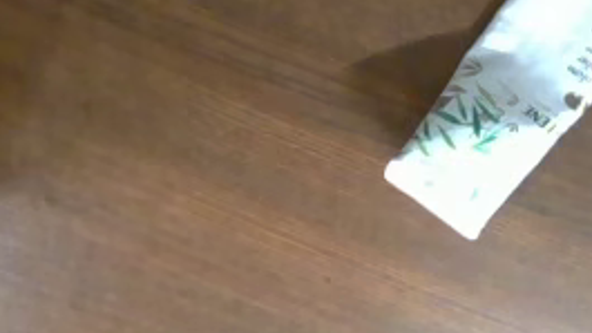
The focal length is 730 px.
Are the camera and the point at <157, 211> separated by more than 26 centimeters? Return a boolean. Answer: true
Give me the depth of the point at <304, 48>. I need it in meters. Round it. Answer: The camera is 0.36 meters from the point at <304, 48>.
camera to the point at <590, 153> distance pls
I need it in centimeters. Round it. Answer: It's 36 centimeters away.
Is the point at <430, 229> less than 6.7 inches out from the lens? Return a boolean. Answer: false
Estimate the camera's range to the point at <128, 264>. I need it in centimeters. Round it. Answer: I'd say 38 centimeters.
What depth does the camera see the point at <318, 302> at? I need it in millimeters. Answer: Its depth is about 381 millimeters.
